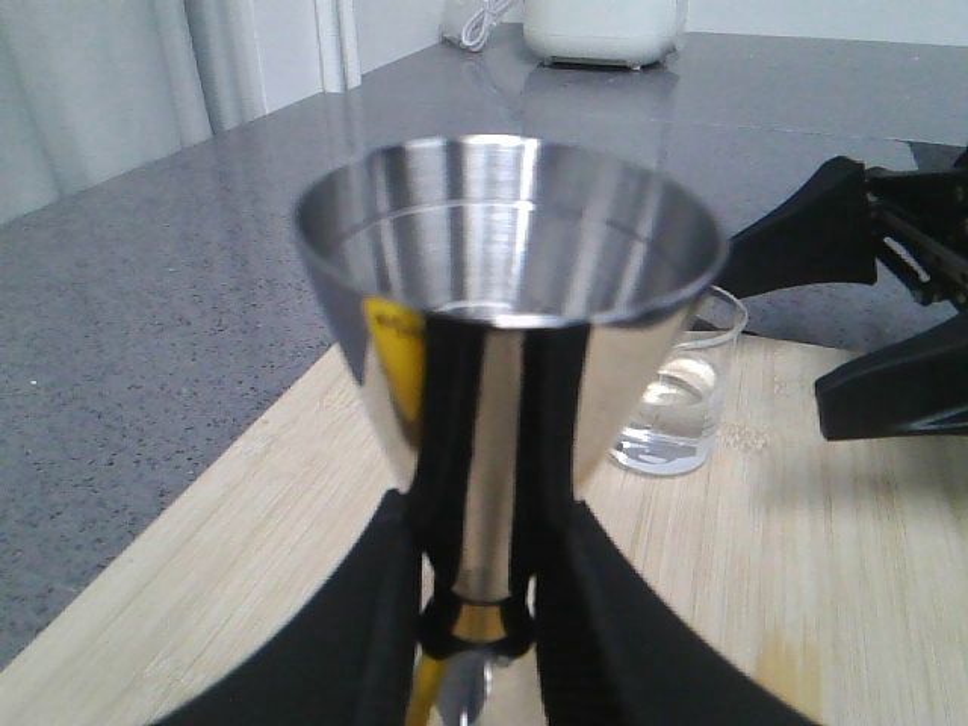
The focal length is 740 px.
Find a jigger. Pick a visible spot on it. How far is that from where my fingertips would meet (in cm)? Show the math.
Where the fingertips would meet: at (482, 544), depth ≈ 11.6 cm
Jigger: at (508, 283), depth ≈ 10.9 cm
Ahead = object depth - fingertip depth = 10.9 - 11.6 = -0.7 cm
Right of the fingertips ≈ 0.4 cm
Down from the fingertips ≈ -4.0 cm
Straight-line distance = √(ahead² + right² + down²) = √((-0.7)² + 0.4² + (-4.0)²) = 4.1 cm
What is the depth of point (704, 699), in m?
0.066
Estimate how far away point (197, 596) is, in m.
0.232
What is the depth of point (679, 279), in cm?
9.4
